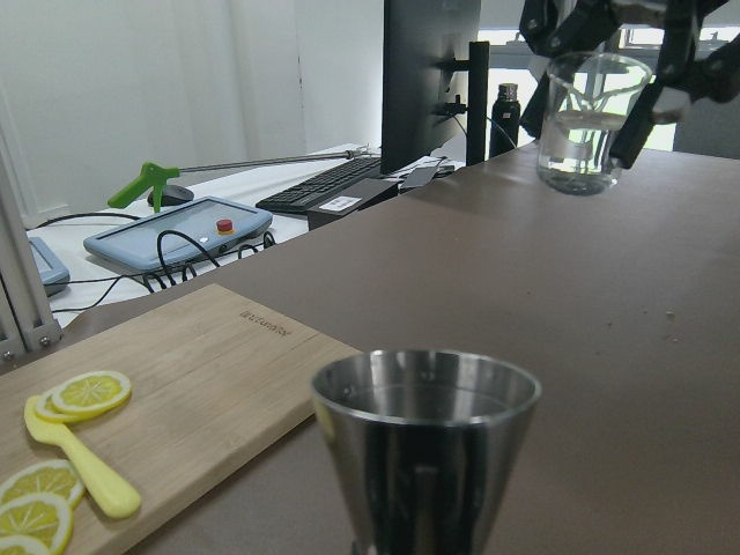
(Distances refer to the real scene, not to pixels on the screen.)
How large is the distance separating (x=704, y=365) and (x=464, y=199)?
50.9cm

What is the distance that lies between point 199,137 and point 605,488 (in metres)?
2.698

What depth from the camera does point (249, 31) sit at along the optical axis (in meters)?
2.344

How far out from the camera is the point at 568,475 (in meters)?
0.372

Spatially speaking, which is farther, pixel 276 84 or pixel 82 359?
pixel 276 84

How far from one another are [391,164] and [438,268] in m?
0.350

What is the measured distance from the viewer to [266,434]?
400 mm

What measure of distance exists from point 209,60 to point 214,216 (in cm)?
168.9

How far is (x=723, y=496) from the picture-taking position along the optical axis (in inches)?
13.80

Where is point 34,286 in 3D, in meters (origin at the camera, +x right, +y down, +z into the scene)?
(-0.320, 0.005, 0.510)

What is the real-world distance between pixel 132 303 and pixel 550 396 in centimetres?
45.3

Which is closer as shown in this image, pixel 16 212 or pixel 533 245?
pixel 16 212

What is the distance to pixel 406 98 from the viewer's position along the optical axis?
3.119 ft

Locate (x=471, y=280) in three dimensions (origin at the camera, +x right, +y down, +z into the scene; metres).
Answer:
(0.121, 0.000, 0.646)

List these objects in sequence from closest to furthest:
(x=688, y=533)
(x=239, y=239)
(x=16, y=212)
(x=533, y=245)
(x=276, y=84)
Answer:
(x=688, y=533) → (x=16, y=212) → (x=533, y=245) → (x=239, y=239) → (x=276, y=84)

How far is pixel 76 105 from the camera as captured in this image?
7.414 ft

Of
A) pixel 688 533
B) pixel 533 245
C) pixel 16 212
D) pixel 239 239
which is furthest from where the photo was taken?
pixel 239 239

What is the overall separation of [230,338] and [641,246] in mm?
544

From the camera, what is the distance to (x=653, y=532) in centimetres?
33.0

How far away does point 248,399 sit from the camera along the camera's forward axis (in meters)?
0.431

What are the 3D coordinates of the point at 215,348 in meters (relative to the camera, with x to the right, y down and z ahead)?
(-0.143, 0.063, 0.497)

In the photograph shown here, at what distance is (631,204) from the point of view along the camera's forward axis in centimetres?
86.9

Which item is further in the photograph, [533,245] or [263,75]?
[263,75]
